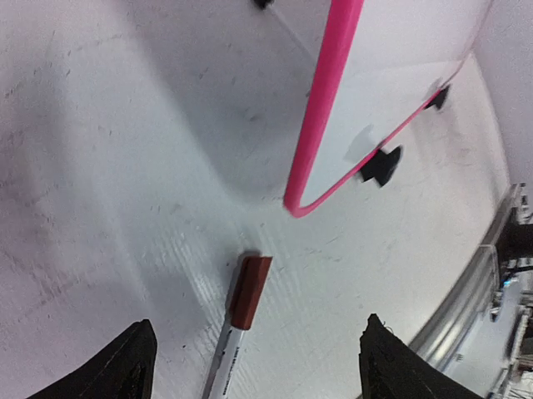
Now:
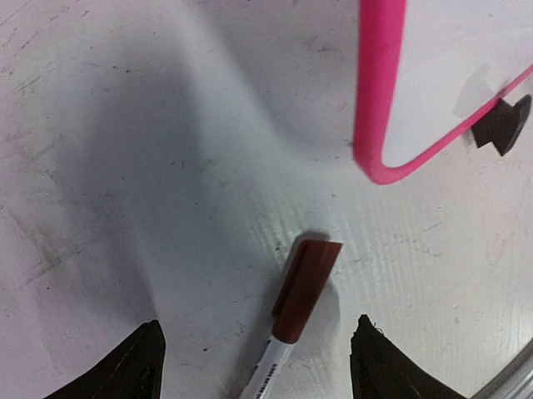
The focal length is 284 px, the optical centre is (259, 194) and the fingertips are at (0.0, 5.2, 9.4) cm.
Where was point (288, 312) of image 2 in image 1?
[241, 309]
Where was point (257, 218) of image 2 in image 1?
[212, 244]
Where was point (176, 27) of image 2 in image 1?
[147, 97]
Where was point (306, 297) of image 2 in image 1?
[252, 297]
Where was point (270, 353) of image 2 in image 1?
[232, 340]
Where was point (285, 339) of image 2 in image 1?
[242, 327]
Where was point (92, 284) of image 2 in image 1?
[91, 308]
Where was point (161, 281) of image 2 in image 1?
[148, 297]
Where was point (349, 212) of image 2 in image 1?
[273, 235]
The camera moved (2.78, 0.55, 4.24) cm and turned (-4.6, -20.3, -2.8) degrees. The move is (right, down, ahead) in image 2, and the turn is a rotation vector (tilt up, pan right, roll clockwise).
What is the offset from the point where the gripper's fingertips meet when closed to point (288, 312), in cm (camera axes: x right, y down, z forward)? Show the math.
Match in image 1: (241, 309)
Lens distortion: too large to triangulate
Depth ≈ 9.9 cm
Right of the camera ≈ 1.1 cm
Down from the camera ≈ 4.4 cm
From the fingertips = (right, down, depth) − fingertips = (1.1, 4.4, 9.9) − (0.0, 5.2, 9.4) = (1.1, -0.8, 0.5) cm
Between the fingers? maybe
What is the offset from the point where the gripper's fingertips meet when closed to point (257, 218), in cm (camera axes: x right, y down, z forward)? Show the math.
Match in image 1: (212, 244)
Lens distortion: small
Without the rotation = (212, 244) rotated by (4.6, 20.3, 2.8) degrees = (312, 221)
Disparity in x = 312 − 257 = 55 px
Pixels from centre = 312 − 259 = 53 px
Depth = (focal length × move right − pixels from centre × move ahead) / disparity = (284 × 2.78 − 53 × 4.24) / 55 = (789.52 − 224.72) / 55 = 564.8 / 55 = 10.3 cm
Right of the camera = (x − centre x) × depth / focal length = (257 − 259) × 10.3 / 284 = -0.1 cm
Down from the camera = (y − centre y) × depth / focal length = (218 − 194) × 10.3 / 284 = 0.9 cm
From the fingertips = (right, down, depth) − fingertips = (-0.1, 0.9, 10.3) − (0.0, 5.2, 9.4) = (-0.1, -4.3, 0.9) cm
Between the fingers? no
